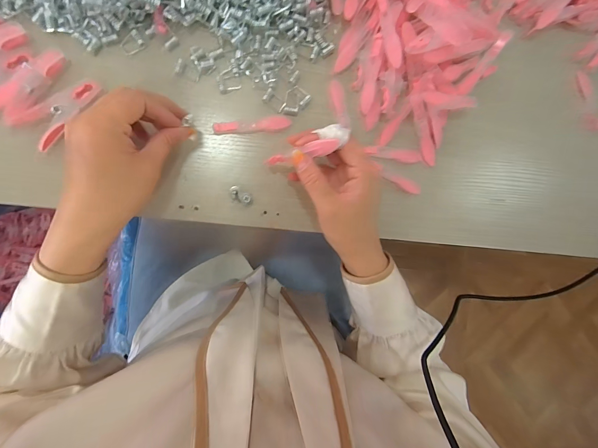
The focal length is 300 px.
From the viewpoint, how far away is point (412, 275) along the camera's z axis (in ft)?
3.630

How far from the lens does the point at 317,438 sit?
202 mm

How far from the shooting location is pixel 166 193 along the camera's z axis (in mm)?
298

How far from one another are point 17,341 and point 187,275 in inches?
8.90

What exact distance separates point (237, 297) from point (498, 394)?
4.248ft

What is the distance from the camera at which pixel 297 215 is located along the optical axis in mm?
320

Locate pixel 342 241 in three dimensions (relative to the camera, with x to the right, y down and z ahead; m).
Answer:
(0.039, 0.016, 0.274)

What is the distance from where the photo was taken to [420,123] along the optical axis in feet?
1.082

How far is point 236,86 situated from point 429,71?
0.197 m

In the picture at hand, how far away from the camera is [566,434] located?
1.249 meters

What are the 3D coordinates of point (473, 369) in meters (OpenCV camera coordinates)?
(0.661, 0.553, 1.152)

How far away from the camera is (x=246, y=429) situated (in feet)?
0.633

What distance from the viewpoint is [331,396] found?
240 millimetres

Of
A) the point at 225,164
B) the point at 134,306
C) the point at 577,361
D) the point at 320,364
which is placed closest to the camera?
the point at 320,364

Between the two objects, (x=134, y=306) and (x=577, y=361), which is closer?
(x=134, y=306)

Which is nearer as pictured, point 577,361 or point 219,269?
point 219,269

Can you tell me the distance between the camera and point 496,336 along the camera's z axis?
1157mm

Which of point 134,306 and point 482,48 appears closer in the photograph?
point 482,48

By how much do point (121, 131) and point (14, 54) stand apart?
14.8cm

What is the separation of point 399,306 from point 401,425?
101 millimetres

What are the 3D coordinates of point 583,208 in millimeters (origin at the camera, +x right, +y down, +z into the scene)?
(392, -21, 417)

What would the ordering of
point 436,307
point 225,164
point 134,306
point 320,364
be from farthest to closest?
point 436,307 > point 134,306 > point 225,164 > point 320,364

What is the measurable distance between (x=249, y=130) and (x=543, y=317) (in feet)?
4.719
